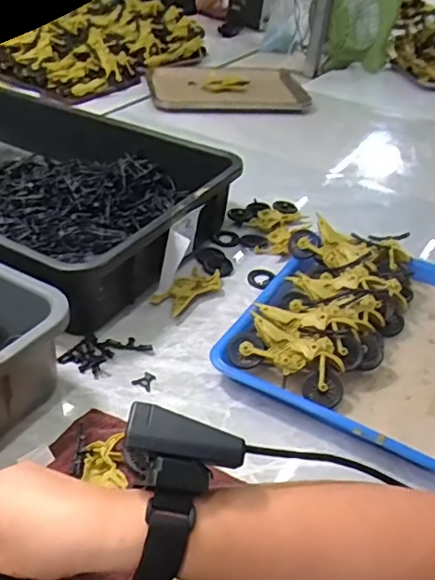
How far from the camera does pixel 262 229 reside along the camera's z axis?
2.612 feet

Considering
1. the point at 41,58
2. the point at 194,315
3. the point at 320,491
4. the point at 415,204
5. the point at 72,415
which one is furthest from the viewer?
the point at 41,58

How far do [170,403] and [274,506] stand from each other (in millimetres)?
227

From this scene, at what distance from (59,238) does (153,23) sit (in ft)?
2.882

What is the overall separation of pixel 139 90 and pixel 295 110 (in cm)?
34.3

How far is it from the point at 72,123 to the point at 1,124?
5.15 inches

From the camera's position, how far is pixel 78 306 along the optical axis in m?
0.563

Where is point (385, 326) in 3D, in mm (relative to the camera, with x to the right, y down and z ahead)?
(186, 42, 623)

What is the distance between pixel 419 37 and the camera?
4.695 ft

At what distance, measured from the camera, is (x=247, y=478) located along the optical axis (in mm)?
466

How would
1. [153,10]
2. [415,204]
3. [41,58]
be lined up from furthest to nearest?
1. [153,10]
2. [41,58]
3. [415,204]

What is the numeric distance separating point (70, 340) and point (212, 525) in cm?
33.7

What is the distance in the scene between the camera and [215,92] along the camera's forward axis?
4.117 ft

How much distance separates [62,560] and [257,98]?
3.684ft

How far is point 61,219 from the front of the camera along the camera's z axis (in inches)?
29.06

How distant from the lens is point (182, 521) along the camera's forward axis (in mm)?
290

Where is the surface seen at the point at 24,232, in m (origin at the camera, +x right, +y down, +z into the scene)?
(-0.244, -0.072, 0.682)

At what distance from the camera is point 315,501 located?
1.010 ft

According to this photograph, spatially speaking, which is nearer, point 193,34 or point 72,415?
point 72,415

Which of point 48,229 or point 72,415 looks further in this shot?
point 48,229

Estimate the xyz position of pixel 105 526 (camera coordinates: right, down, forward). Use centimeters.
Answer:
(-6.2, 13.0, 28.7)

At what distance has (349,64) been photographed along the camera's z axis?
4.867ft

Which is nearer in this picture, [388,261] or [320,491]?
[320,491]
